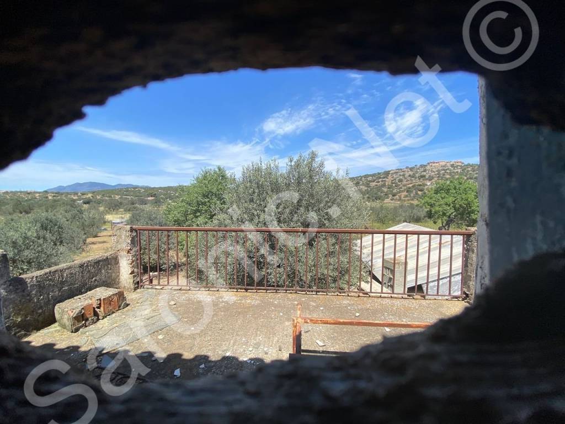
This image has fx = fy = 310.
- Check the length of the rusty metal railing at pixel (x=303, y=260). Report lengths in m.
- 4.97 metres.
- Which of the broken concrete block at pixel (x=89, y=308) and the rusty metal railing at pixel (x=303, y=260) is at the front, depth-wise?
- The broken concrete block.
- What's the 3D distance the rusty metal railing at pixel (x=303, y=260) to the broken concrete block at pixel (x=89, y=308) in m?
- 2.93 metres.
